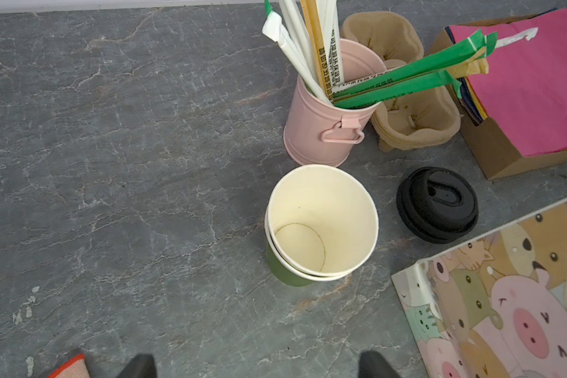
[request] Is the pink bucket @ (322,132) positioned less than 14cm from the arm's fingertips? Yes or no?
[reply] no
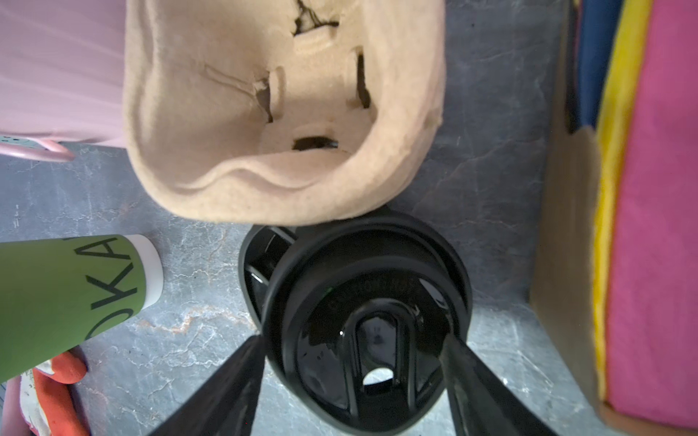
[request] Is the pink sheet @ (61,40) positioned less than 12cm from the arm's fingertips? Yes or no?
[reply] no
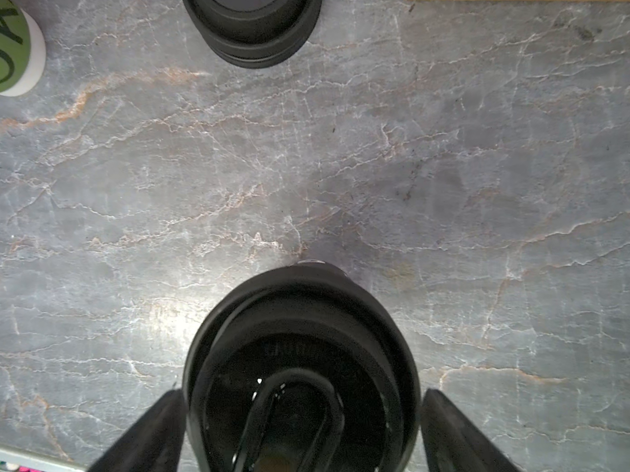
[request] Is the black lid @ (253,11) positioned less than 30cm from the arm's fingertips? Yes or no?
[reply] yes
